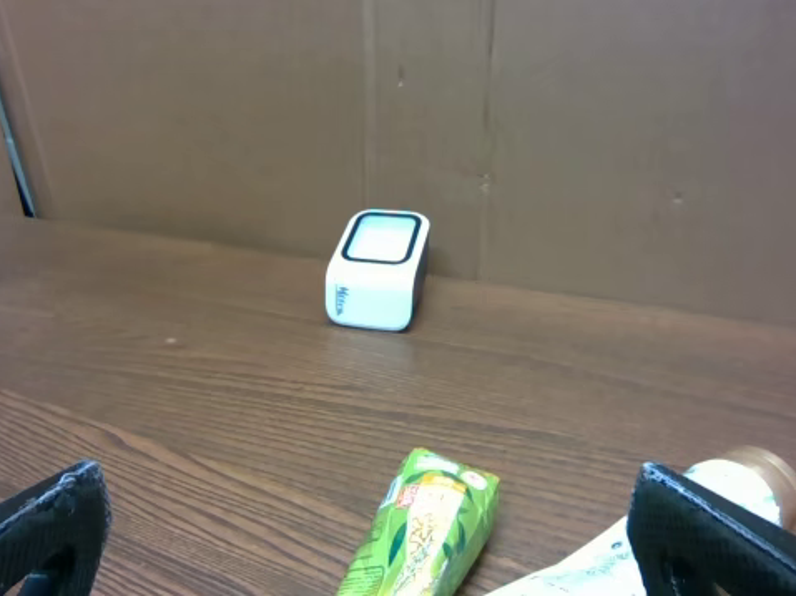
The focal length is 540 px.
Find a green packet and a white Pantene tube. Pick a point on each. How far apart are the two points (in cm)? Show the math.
Green packet: pixel (431, 528), depth ≈ 26.4 cm
White Pantene tube: pixel (748, 477), depth ≈ 28.3 cm
Difference in the image plane ≈ 17.2 cm
Depth difference = 28.3 - 26.4 = 1.9 cm
Total distance = sqrt(difference in the image plane^2 + depth difference^2) = sqrt(17.2^2 + 1.9^2) = 17.3 cm
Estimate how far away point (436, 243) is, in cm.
65.3
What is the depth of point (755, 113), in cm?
47.1
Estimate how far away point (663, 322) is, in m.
0.539
